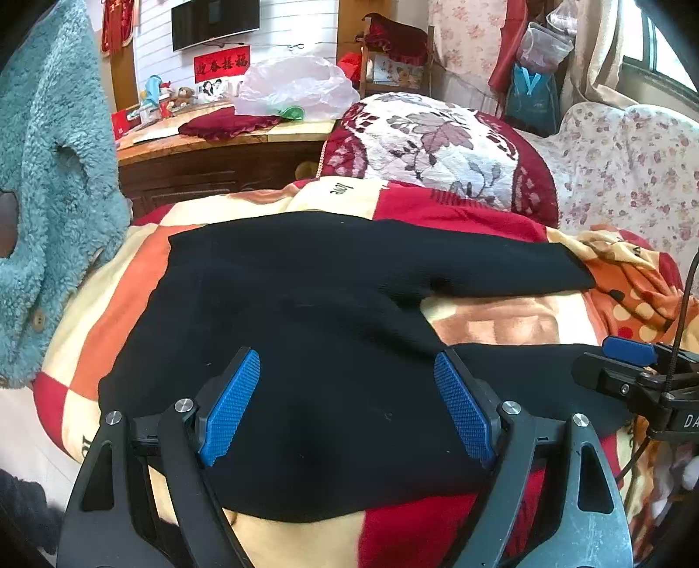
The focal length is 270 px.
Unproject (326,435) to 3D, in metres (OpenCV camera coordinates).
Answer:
(-0.012, 0.087, 0.138)

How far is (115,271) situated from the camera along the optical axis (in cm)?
24.4

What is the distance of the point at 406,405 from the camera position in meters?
0.156

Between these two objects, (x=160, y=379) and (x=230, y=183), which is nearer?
(x=160, y=379)

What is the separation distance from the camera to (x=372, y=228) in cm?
26.0

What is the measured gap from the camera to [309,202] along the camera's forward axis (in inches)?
12.64

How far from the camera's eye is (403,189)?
0.354 m

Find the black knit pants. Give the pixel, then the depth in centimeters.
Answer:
(305, 306), 18.1 centimeters

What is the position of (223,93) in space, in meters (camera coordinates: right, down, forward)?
(-0.920, -1.441, 1.487)

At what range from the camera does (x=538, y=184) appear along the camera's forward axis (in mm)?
421

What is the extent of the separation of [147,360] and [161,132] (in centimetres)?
101.9

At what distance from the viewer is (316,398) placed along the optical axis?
149 mm

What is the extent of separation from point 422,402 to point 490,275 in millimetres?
159

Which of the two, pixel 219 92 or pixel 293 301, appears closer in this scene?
pixel 293 301

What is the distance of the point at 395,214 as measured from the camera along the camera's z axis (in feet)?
1.099

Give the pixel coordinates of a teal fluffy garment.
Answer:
(47, 184)

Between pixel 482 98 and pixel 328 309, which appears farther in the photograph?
pixel 482 98

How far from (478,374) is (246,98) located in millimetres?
829

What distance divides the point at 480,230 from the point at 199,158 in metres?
0.742
